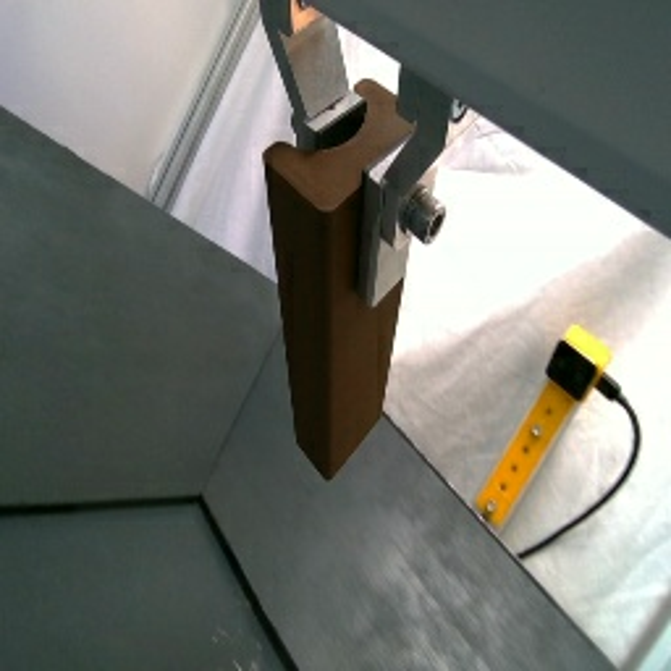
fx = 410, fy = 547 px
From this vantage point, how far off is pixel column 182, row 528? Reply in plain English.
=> It's roughly 36.8 cm from the lens.
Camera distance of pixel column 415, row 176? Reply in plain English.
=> 10.5 cm, roughly.
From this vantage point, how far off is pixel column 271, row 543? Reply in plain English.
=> That's 37.8 cm.
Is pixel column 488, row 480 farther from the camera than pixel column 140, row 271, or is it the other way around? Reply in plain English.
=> Farther: pixel column 488, row 480
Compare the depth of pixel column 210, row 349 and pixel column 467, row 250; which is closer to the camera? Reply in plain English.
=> The closer one is pixel column 210, row 349.
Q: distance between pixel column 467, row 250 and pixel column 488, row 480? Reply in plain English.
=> Around 23.1 cm, point to point.
